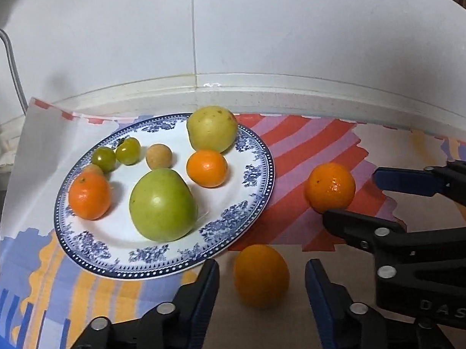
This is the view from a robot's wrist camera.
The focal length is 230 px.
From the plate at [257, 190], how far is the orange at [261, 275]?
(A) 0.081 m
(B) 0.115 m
A
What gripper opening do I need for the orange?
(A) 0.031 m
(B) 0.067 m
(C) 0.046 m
A
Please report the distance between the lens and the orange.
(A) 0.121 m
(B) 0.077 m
A
